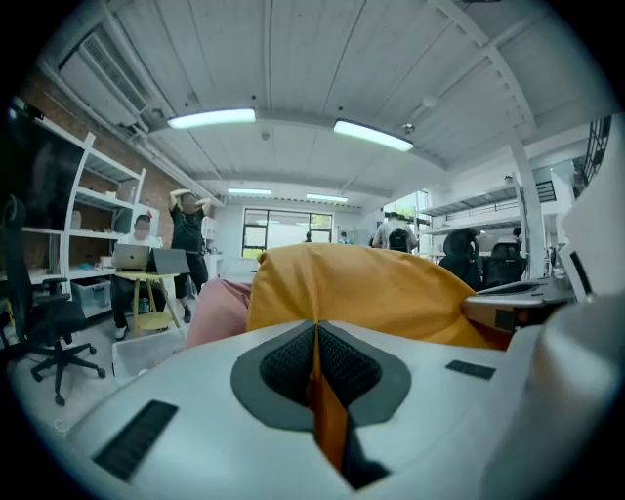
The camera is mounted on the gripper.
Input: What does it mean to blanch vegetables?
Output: Boil briefly, then cool in ice water
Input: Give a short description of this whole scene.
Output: A wide fisheye view shows a bright workshop or office with a white ceiling, strip lights, shelves and several people in the background. In front, pale gripper parts with dark textured pads are close to a large yellow, soft-looking item, with something pink beside it.
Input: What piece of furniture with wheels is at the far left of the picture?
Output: A black office chair
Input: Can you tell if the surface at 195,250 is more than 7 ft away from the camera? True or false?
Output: false
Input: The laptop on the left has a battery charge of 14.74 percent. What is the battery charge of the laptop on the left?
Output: The laptop's battery charge is 14.74 percent.
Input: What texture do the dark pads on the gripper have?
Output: A fine, bumpy grid-like texture
